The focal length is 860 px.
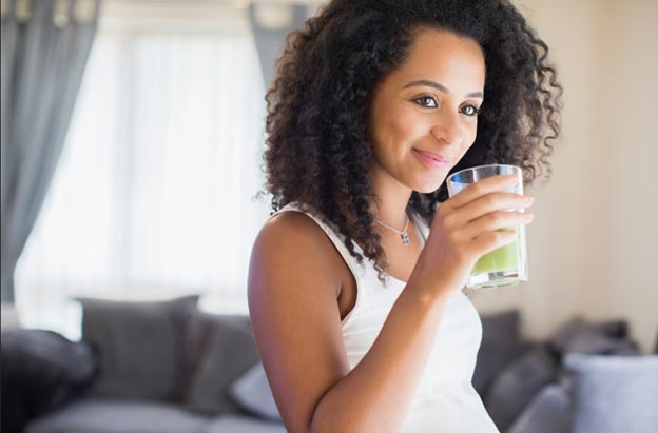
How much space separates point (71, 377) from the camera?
4.21 m

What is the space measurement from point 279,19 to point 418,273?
4.23m

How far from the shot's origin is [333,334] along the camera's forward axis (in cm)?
111

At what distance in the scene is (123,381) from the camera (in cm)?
450

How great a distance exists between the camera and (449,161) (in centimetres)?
127

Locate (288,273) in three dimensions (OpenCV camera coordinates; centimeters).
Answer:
(-5, 8, 114)

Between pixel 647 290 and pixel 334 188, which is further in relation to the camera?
pixel 647 290

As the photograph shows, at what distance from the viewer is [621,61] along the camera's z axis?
4379mm

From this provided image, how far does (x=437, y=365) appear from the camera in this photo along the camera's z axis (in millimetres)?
1328

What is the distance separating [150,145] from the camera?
5.18 metres

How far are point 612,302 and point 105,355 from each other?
266 centimetres

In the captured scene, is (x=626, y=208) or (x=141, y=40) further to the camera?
(x=141, y=40)

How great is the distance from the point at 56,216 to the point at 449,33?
431 centimetres

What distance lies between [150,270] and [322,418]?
428 centimetres

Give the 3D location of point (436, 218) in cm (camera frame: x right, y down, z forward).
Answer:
(13, 0, 106)

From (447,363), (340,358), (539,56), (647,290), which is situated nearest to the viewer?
(340,358)

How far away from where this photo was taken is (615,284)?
14.6 ft

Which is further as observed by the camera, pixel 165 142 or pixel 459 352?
pixel 165 142

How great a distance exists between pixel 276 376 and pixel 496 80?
715mm

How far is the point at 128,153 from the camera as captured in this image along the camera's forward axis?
5180mm

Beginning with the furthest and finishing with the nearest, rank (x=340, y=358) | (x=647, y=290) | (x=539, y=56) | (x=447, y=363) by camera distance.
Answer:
1. (x=647, y=290)
2. (x=539, y=56)
3. (x=447, y=363)
4. (x=340, y=358)

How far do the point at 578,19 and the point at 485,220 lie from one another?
4.00 meters

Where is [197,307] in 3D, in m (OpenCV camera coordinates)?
(-0.72, 0.50, 4.75)
